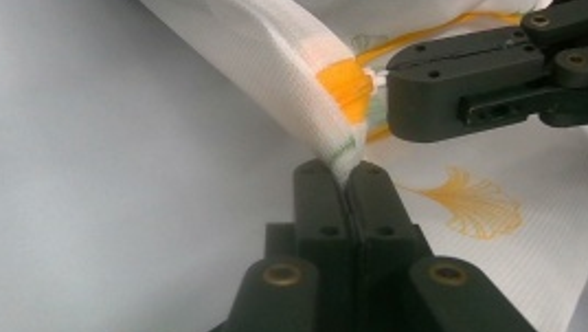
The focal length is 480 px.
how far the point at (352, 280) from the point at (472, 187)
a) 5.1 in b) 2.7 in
a

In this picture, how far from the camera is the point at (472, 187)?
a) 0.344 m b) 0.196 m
b

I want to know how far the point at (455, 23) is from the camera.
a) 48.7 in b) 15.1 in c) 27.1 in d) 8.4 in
d

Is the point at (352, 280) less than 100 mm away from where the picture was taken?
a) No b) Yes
b

